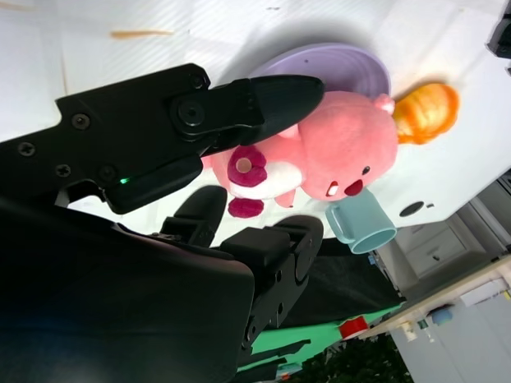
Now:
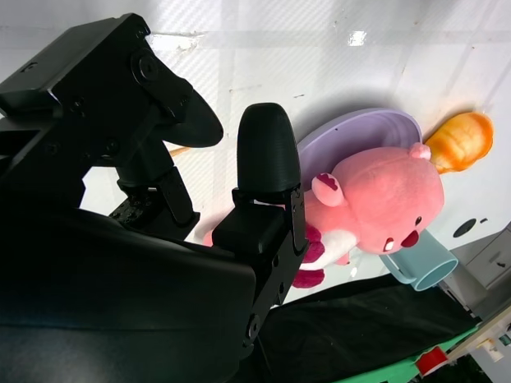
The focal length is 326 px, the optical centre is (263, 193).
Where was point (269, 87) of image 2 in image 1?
out of view
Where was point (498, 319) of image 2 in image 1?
[420, 305]
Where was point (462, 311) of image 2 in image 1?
[392, 290]
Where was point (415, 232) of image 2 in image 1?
[360, 181]
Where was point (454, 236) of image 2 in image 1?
[400, 215]
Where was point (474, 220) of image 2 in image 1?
[422, 203]
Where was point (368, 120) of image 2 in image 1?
[341, 59]
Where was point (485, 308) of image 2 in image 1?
[412, 294]
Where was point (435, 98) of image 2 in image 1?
[413, 57]
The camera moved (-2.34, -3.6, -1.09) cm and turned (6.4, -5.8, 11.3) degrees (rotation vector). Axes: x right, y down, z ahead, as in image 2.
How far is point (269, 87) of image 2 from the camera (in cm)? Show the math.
Match in image 1: out of view, so can't triangulate
Estimated depth ≈ 27.1 cm
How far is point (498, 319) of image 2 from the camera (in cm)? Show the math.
Match in image 1: (420, 305)
Lens distortion: small
Corrected for the turn = (420, 305) rotated by (-6.4, 5.8, -11.3) degrees = (496, 315)
Shift in y = 315 − 319 = -4 px, too small to triangulate
Estimated depth ≈ 194.4 cm
